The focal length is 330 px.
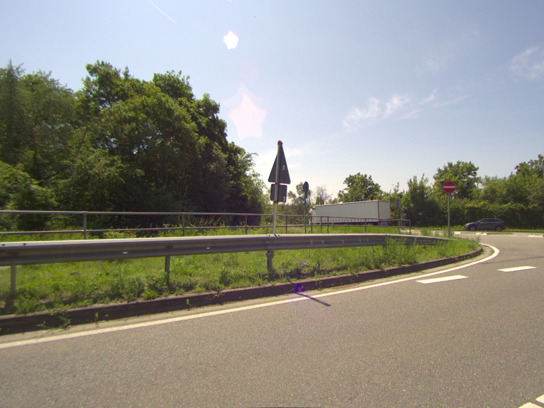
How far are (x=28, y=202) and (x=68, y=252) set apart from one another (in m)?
13.6

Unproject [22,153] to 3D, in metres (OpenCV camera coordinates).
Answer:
(-12.28, -2.37, 17.12)

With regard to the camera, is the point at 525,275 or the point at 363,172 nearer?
the point at 525,275

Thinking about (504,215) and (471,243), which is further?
(504,215)

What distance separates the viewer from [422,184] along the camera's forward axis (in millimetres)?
47321

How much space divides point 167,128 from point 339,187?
46.2 m

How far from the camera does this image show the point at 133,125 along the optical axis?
2267 cm

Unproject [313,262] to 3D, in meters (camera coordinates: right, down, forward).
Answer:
(0.92, 1.21, 7.22)

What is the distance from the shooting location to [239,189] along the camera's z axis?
27689 millimetres

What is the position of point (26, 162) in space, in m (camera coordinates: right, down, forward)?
(-12.29, -2.00, 17.38)

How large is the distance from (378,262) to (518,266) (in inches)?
161

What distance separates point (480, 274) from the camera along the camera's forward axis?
7.28 metres

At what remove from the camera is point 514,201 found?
40.9m

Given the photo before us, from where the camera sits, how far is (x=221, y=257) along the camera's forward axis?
7.02m

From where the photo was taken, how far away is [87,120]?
21.4m

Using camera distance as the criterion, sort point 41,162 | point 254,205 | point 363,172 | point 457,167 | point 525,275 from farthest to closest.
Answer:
point 363,172, point 457,167, point 254,205, point 41,162, point 525,275

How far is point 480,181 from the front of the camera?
155ft

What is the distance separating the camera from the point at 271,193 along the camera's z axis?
6.79 metres

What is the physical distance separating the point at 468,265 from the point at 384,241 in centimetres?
220

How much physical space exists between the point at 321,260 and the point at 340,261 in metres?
0.43

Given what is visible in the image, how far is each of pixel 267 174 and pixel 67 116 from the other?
61.5ft

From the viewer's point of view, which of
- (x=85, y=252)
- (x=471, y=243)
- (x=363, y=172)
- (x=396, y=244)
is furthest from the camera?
(x=363, y=172)

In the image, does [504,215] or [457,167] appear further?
[457,167]
